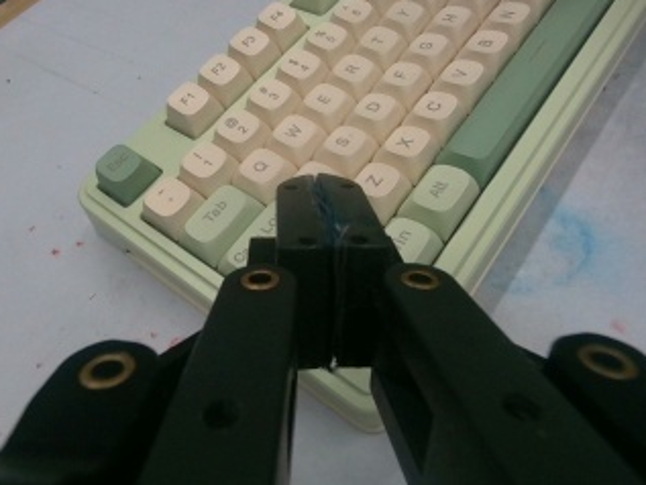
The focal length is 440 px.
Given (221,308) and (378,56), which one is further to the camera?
(378,56)

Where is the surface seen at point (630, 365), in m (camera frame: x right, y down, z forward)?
(0.043, 0.017, 0.064)

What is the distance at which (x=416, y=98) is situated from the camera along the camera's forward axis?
16.6cm

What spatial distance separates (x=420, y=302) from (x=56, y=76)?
297 mm

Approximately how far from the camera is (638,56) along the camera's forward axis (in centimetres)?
19.4

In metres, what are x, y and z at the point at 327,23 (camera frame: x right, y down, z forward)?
(0.001, -0.092, 0.185)

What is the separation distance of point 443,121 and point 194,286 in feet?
0.328

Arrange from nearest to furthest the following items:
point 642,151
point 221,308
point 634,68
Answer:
point 221,308 < point 642,151 < point 634,68

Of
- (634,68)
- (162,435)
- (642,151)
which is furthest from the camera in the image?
(634,68)

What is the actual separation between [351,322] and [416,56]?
12.6 centimetres

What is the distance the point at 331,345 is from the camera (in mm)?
91

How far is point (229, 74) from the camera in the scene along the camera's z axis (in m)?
0.176

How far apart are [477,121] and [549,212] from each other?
0.042 m

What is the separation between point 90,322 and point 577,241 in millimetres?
181

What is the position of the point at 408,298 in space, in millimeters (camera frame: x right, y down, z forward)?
(14, 9, 75)

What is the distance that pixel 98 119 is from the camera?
0.239 meters

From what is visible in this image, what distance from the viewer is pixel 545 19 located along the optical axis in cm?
17.5

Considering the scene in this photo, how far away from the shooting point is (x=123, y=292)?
0.174 metres

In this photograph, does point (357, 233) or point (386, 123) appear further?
point (386, 123)

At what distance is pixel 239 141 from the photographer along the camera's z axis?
0.159m

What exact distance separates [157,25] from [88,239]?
0.167 meters

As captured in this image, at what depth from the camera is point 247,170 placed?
0.504 feet

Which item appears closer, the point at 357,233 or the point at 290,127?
the point at 357,233
